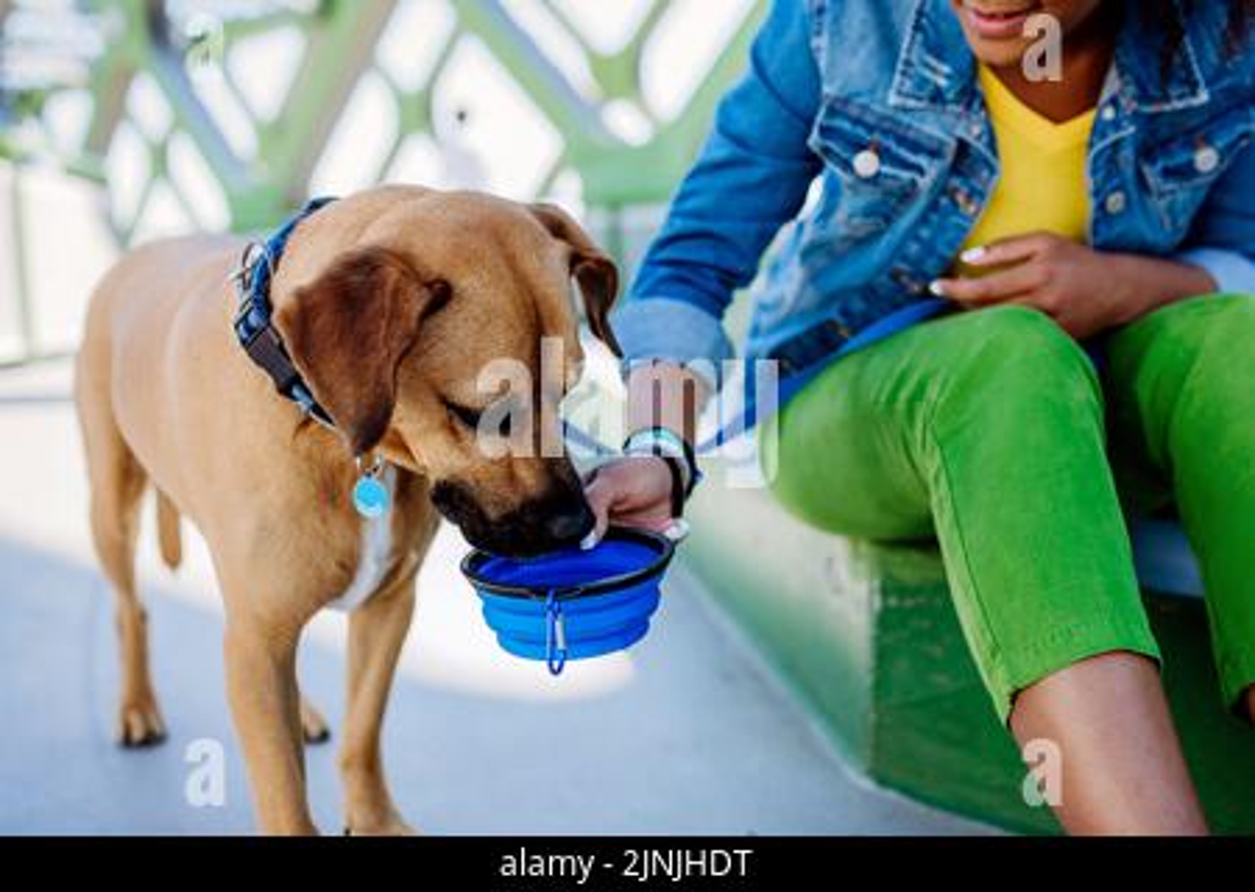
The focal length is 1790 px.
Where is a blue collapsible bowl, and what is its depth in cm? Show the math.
Location: (573, 597)
Opposite edges: (483, 614), (662, 575)
Apparent size = sqrt((662 - 483)^2 + (614 - 575)^2) = 183 px
Real size ≈ 11.3 cm
Distance from the camera = focal length * real size / apparent size = 1790 * 11.3 / 183 = 110.5 cm
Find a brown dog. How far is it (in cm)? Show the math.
Location: (294, 472)
Opposite edges: (154, 740), (461, 193)
Apparent size = sqrt((461 - 154)^2 + (740 - 193)^2) = 627 px
Real size ≈ 44.4 cm
Distance from the camera = focal length * real size / apparent size = 1790 * 44.4 / 627 = 126.8 cm
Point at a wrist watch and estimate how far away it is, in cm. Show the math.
Location: (673, 461)
Opposite edges: (645, 430), (690, 494)
Apparent size = sqrt((690 - 645)^2 + (494 - 430)^2) = 78 px
Real size ≈ 5.6 cm
Distance from the camera = focal length * real size / apparent size = 1790 * 5.6 / 78 = 128.5 cm
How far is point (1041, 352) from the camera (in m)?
1.147
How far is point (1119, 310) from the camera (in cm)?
131.6
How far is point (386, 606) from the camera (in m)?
1.461
